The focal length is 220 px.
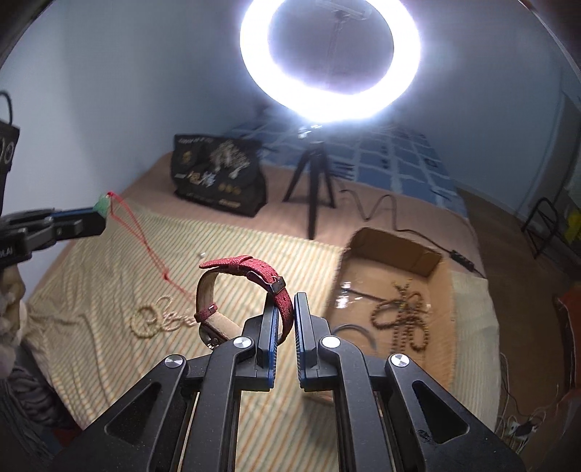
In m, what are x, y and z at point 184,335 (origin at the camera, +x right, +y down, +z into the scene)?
(-0.141, 0.131, 0.270)

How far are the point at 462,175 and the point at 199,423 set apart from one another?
1.920 m

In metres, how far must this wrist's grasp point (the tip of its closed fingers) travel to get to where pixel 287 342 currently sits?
0.173

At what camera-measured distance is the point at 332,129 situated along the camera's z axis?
948 millimetres

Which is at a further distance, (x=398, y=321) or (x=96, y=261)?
(x=96, y=261)

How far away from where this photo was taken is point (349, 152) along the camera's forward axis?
75.8 cm

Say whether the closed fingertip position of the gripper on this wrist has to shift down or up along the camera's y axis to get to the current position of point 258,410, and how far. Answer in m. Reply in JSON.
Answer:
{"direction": "down", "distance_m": 0.162}

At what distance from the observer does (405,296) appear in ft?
0.995

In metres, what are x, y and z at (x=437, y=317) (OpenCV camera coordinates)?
(0.224, 0.113, 0.261)

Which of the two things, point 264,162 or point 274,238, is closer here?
point 274,238

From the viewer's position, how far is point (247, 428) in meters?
0.189

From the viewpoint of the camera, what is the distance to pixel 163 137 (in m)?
0.618

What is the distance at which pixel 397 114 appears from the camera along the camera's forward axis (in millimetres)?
855

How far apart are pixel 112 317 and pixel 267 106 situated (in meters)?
1.164

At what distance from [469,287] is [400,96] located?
14.42 inches

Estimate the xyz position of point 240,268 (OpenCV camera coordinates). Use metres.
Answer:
(-0.024, 0.014, 0.114)

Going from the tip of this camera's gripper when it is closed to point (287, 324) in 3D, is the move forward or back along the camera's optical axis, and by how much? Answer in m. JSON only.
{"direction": "back", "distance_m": 0.022}

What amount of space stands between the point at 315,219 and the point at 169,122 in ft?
2.017

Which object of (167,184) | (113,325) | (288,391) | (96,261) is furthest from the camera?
(167,184)

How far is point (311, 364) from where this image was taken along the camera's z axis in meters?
0.072

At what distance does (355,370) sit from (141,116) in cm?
75.9

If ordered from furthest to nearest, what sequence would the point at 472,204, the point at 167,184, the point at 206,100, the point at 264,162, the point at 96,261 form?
the point at 472,204 → the point at 206,100 → the point at 264,162 → the point at 167,184 → the point at 96,261

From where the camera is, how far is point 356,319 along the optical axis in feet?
0.957

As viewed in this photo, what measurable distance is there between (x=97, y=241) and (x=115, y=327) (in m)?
0.240

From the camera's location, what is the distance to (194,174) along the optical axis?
460mm

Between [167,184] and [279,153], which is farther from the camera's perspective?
[279,153]

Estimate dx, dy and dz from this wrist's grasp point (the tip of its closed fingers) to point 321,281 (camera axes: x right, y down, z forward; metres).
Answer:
(0.055, 0.026, 0.214)
